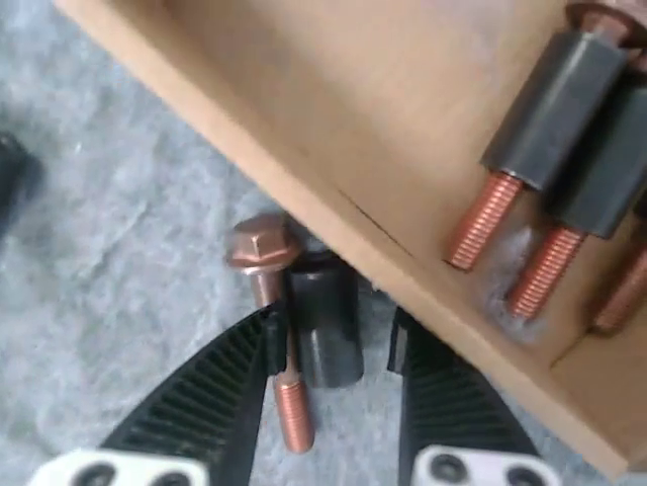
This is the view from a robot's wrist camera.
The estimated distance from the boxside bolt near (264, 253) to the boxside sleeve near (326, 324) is 0.026m.
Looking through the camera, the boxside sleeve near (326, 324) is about 0.125m away.
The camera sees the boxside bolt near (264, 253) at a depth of 0.119m.
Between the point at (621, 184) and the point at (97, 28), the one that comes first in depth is the point at (97, 28).
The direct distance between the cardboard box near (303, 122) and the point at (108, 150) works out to 0.053m.
